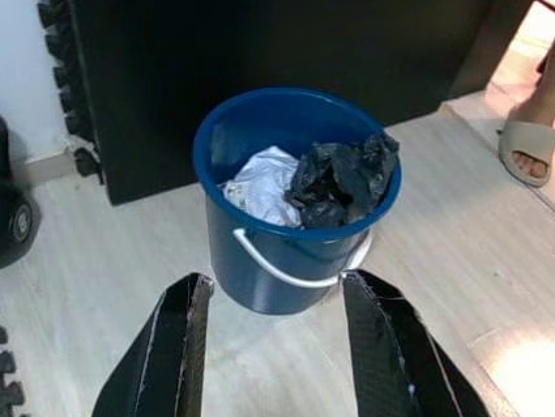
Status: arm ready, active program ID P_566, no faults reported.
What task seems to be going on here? Reaching toward a bucket, perhaps to pick it up or handle its contents
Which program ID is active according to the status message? P_566
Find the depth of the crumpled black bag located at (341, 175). 81.0 cm
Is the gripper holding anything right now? No, its jaws are open and nothing appears to be held between them.
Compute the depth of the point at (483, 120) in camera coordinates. 130.1 cm
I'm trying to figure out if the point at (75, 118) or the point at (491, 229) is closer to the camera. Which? The point at (75, 118)
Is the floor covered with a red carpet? No, it's a light-coloured floor
